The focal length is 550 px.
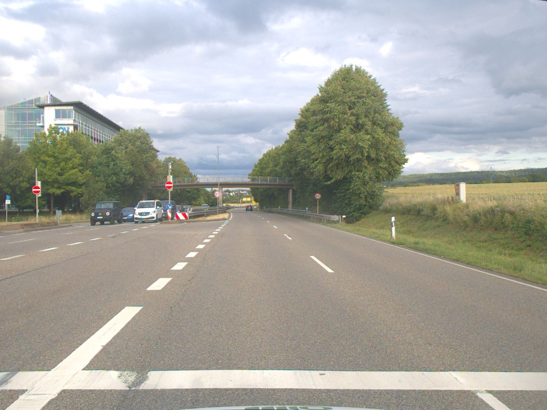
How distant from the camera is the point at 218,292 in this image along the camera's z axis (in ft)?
31.1

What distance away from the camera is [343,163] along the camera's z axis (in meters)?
47.4

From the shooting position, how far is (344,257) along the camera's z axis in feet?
53.7

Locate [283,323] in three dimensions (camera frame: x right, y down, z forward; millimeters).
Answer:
(132, 1481, 7256)

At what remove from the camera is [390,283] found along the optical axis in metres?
11.1

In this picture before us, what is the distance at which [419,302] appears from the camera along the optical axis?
882cm

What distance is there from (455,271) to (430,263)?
1813mm

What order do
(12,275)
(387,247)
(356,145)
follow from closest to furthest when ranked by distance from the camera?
(12,275)
(387,247)
(356,145)

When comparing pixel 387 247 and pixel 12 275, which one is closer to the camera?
pixel 12 275

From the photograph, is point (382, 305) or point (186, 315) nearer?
point (186, 315)

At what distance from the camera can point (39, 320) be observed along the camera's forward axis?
718cm

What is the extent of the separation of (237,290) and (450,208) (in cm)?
2260

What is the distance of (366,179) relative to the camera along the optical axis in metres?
46.3

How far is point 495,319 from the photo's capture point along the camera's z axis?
7.53 metres

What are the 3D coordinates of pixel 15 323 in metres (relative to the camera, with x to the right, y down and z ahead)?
(-3.30, 1.45, 6.98)

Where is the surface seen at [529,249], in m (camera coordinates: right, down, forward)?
(8.90, 1.47, 19.45)

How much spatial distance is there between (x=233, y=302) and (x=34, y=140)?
7498cm

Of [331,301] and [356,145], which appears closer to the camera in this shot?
[331,301]

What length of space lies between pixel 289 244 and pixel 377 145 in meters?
27.8

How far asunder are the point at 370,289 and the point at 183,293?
11.2 feet

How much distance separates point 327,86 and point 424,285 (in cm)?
4215

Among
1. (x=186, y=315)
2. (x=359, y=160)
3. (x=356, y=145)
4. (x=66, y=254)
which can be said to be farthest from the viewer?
(x=359, y=160)

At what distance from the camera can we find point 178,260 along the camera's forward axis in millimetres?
14884
